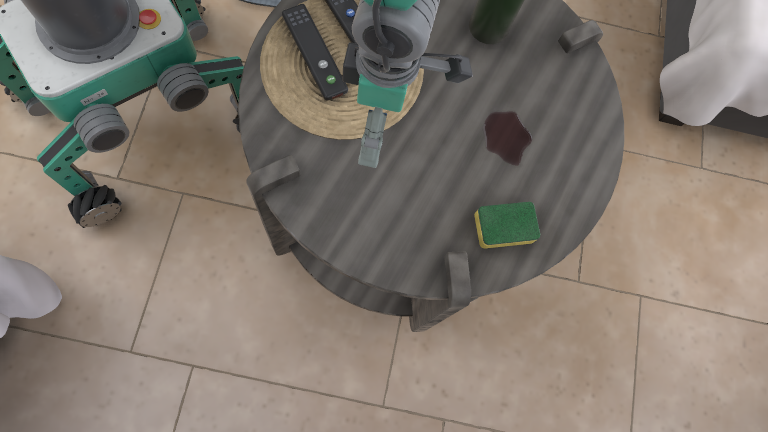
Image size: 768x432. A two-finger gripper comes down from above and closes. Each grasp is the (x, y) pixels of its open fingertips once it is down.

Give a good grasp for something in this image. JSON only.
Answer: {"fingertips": [[265, 160], [280, 195]]}

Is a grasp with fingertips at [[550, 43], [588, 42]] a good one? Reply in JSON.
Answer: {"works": false, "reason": "finger_hits_object"}

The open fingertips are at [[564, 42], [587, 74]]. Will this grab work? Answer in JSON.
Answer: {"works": false, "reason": "finger_hits_object"}

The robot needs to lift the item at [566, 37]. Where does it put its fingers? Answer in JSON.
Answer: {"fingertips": [[568, 22], [590, 55]]}

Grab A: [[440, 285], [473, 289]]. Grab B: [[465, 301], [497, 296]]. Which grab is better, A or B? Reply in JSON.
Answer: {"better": "A", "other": "finger_hits_object"}

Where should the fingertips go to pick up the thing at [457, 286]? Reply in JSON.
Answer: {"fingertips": [[440, 280], [473, 279]]}

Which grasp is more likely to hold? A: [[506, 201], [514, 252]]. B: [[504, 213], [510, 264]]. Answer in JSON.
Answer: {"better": "A", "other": "finger_hits_object"}

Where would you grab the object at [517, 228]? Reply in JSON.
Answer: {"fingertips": [[500, 202], [509, 252]]}

